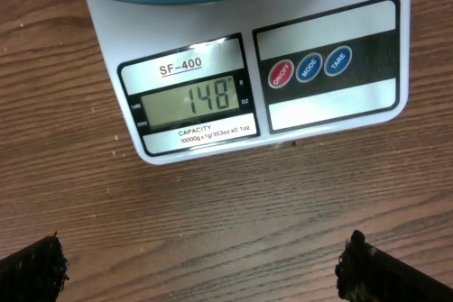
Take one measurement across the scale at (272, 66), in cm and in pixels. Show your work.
Real span ~ 15.4 cm
Opposite edges: (111, 80), (408, 70)
Apparent span = sqrt((408 - 111)**2 + (80 - 70)**2) = 297 px
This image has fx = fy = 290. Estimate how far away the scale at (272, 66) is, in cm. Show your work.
Depth = focal length * real span / apparent span = 290 * 15.4 / 297 = 15.0 cm
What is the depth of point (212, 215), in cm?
20.0
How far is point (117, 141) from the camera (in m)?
0.192
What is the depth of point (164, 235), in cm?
20.8
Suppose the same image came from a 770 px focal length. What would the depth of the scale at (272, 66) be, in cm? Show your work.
Depth = focal length * real span / apparent span = 770 * 15.4 / 297 = 39.9 cm
